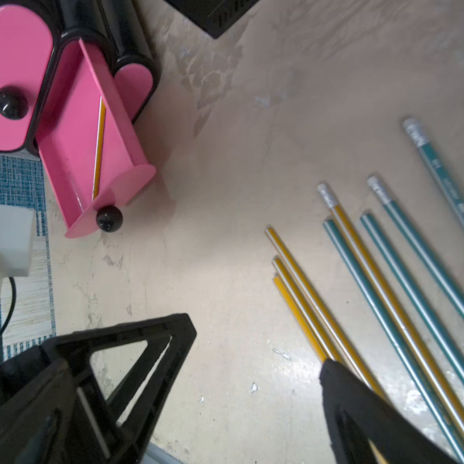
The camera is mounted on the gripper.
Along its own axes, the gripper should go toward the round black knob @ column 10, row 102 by 7.8 inches left and 3.0 inches up.
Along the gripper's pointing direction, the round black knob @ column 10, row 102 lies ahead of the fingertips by 9.4 inches.
